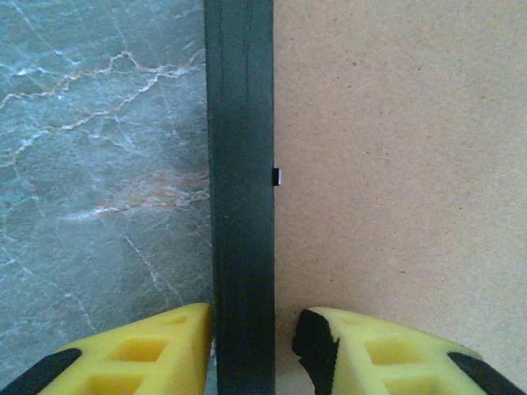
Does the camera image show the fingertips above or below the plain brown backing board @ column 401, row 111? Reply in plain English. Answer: The fingertips appear below the plain brown backing board @ column 401, row 111 in the camera image.
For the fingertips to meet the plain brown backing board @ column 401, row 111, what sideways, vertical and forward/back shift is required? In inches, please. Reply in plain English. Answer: 1.5 inches to the right, 2.1 inches up and 0.9 inches forward, relative to the hand.
